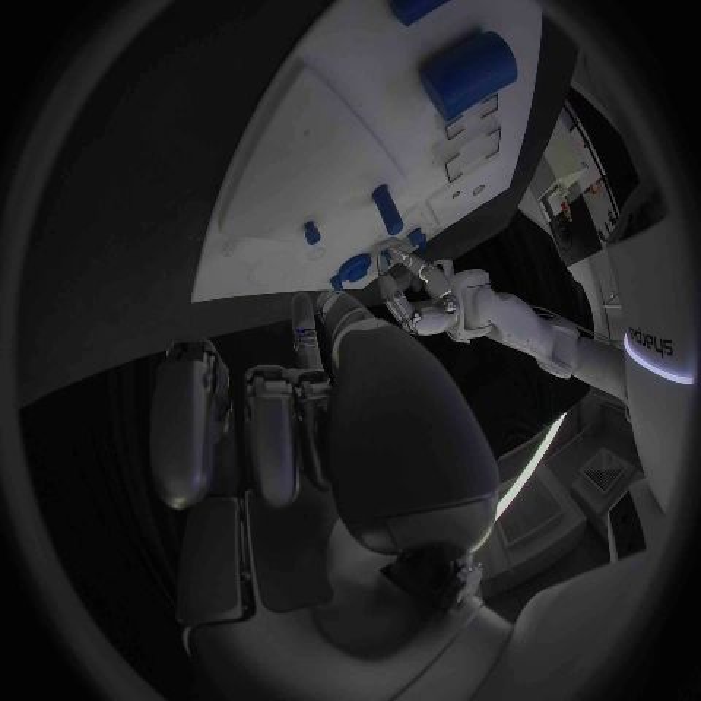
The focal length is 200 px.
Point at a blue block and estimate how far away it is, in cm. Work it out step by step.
Pixel: (387, 211)
Endpoints: (378, 188), (397, 232)
Apparent size = sqrt((397 - 378)**2 + (232 - 188)**2) = 48 px
Real size ~ 3.9 cm
Depth = focal length * real size / apparent size = 200 * 3.9 / 48 = 16.2 cm
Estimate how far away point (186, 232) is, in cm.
11.8
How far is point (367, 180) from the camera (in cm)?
14.3
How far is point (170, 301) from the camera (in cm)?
16.9
